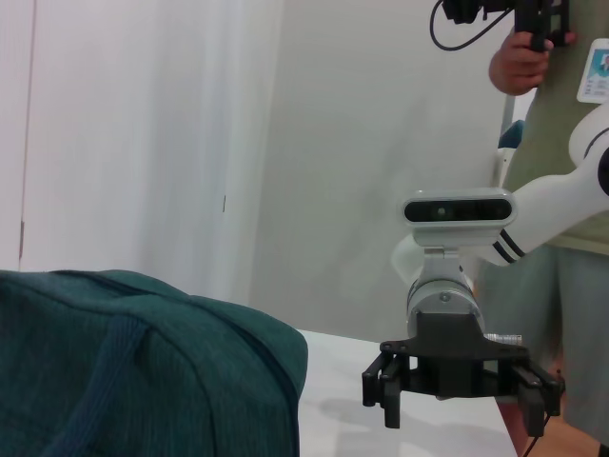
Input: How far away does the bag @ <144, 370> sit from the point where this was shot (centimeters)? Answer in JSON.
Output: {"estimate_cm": 21.9}
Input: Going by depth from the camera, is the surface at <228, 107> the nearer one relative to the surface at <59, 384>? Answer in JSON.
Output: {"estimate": false}
